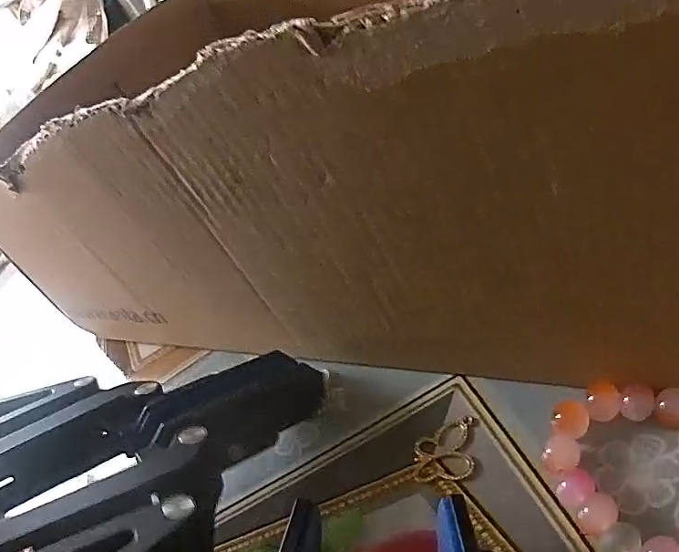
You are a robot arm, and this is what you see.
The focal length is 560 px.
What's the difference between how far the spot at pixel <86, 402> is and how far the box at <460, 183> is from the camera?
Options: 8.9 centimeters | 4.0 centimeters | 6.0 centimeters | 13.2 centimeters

6.0 centimeters

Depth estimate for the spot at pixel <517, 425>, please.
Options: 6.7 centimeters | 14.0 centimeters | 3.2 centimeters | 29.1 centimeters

14.0 centimeters

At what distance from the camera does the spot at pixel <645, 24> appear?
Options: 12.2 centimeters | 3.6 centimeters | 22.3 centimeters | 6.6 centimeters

6.6 centimeters

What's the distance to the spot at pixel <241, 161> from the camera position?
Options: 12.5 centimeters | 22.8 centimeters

12.5 centimeters

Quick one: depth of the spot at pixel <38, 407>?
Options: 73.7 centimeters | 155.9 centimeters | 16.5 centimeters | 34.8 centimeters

16.5 centimeters

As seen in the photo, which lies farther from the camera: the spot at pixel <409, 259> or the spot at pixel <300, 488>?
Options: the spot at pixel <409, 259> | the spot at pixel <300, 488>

the spot at pixel <300, 488>

